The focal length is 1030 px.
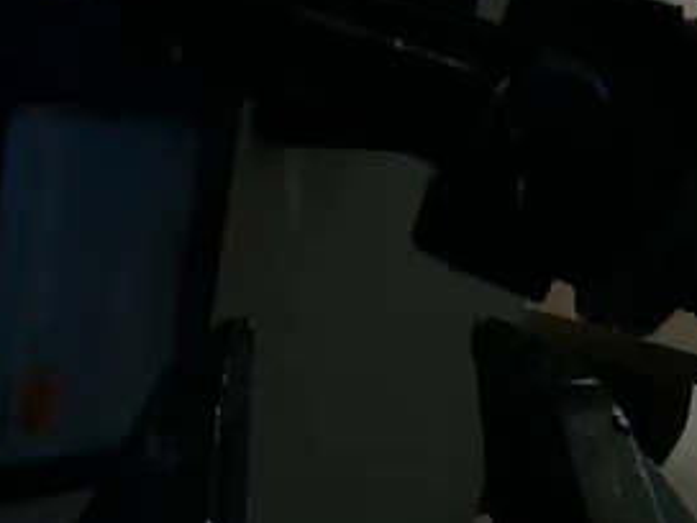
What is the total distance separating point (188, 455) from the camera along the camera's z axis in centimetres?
8.2

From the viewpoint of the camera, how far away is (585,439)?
0.273ft

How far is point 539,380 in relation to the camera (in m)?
0.091

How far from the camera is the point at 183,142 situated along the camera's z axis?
9.14 inches

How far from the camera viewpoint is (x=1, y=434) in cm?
22.9

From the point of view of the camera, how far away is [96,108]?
21.3 centimetres

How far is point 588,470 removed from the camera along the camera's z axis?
8.0cm

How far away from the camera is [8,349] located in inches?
8.72

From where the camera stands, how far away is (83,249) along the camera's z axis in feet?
0.740
